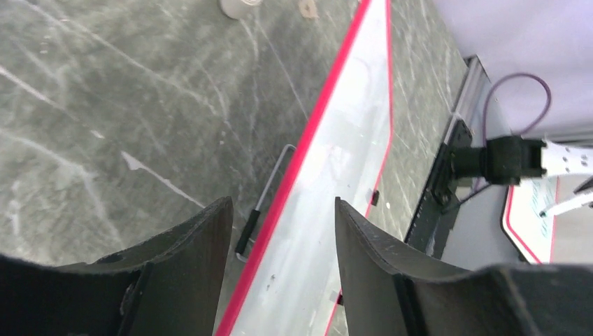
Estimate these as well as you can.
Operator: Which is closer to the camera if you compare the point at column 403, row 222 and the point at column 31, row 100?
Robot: The point at column 31, row 100.
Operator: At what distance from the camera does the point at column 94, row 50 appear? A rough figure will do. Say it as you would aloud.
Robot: Two hundred sixty-six millimetres.
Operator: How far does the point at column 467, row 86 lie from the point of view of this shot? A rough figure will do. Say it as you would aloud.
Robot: Six hundred eighty-seven millimetres.
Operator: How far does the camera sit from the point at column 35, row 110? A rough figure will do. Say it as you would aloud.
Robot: Two hundred forty-two millimetres.
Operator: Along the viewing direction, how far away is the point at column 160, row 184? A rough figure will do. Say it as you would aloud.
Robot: Two hundred ninety-seven millimetres.
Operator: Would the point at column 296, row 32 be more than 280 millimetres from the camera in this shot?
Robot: Yes.
